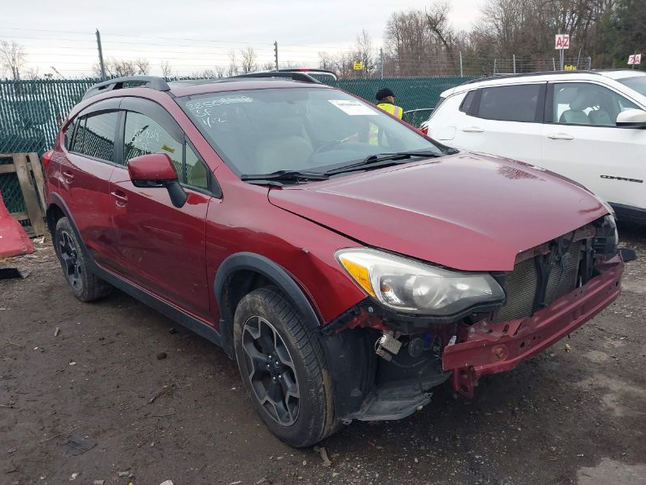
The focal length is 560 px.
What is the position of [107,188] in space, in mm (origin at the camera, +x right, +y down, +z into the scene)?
(-1501, -375, 3944)

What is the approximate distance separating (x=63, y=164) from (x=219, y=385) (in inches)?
99.0

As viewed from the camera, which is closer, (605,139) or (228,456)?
(228,456)

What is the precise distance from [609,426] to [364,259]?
1.65m

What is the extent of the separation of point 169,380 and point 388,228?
206 cm

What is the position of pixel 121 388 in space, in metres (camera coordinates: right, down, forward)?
(-1.28, 0.93, 3.59)

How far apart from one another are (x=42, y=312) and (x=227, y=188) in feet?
9.97

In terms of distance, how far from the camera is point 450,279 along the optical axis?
219 centimetres

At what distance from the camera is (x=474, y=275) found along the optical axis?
87.3 inches

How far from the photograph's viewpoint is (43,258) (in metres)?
6.81

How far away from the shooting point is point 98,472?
2.78m

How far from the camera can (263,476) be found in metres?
2.66

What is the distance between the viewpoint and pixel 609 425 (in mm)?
2834

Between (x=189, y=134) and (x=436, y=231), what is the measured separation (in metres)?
1.61

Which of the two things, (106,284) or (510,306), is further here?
(106,284)

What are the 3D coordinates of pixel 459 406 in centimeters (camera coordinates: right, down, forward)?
(75, 90, 309)

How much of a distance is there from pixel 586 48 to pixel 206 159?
155 ft

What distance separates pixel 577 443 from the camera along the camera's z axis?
8.93 feet

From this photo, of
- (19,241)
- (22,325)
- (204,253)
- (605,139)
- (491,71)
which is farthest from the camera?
(491,71)

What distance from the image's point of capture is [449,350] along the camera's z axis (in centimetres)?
223

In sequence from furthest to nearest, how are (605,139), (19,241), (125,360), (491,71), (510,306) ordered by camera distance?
(491,71)
(19,241)
(605,139)
(125,360)
(510,306)

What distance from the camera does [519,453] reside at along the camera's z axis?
2680 millimetres

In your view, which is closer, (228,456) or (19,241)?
(228,456)
